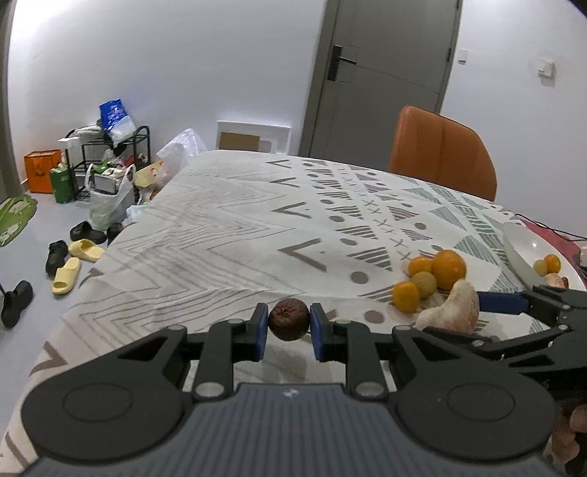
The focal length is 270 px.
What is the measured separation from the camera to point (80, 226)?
1247 mm

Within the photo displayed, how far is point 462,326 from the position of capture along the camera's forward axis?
0.18 m

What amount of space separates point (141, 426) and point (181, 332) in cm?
4.9

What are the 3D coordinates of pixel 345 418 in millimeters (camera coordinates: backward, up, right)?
(-49, -37, 12)

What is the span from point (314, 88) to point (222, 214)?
1.49 meters

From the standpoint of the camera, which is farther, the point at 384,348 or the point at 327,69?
the point at 327,69

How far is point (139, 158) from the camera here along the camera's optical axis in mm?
1548

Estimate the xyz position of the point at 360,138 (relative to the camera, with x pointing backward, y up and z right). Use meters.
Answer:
(-1.636, 0.694, 0.448)

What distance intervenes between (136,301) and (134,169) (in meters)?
1.50

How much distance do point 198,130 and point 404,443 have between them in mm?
1825

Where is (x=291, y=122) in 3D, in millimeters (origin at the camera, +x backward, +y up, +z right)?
(-1581, 765, 1)

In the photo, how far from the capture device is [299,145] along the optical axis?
166.3cm

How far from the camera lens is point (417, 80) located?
1394 mm

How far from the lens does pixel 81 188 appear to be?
159.2cm

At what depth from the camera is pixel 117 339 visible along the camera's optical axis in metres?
0.15

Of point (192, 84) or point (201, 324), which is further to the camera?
point (192, 84)

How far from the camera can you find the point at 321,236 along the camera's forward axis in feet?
0.93

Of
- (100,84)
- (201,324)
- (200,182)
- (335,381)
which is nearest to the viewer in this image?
(335,381)

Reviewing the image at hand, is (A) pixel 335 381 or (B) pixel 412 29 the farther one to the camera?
(B) pixel 412 29

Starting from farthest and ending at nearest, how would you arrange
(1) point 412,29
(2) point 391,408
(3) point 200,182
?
(1) point 412,29
(3) point 200,182
(2) point 391,408

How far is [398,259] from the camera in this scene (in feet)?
0.90

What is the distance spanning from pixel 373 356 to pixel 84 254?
153.7cm

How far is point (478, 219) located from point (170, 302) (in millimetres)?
508
